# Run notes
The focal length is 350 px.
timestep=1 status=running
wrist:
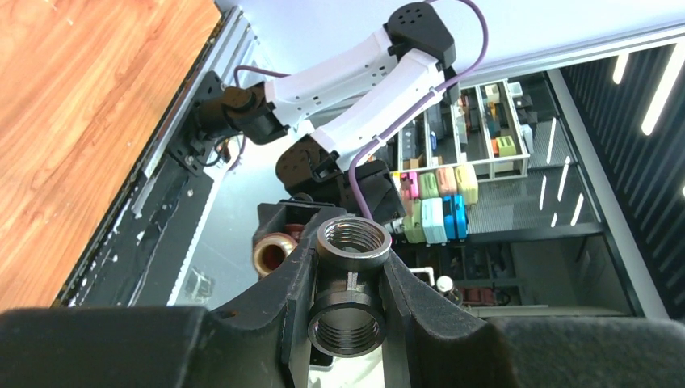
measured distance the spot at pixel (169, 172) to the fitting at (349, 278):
0.48 meters.
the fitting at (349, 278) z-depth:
0.11 meters.
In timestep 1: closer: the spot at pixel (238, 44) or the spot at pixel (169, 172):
The spot at pixel (169, 172).
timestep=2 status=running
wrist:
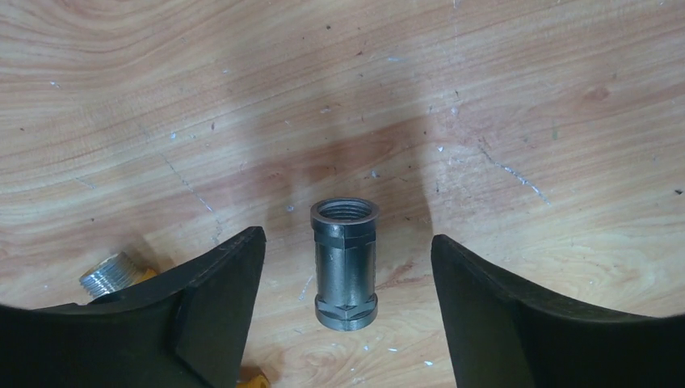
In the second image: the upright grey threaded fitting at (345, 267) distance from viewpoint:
0.13 meters.
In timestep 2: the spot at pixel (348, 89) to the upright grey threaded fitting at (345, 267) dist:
0.07 meters.
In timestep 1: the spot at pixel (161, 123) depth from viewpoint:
0.51 meters.
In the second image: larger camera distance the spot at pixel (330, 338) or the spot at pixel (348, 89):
The spot at pixel (330, 338).
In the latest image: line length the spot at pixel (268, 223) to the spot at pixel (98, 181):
0.08 meters.
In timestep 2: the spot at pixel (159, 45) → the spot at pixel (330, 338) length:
0.15 meters.
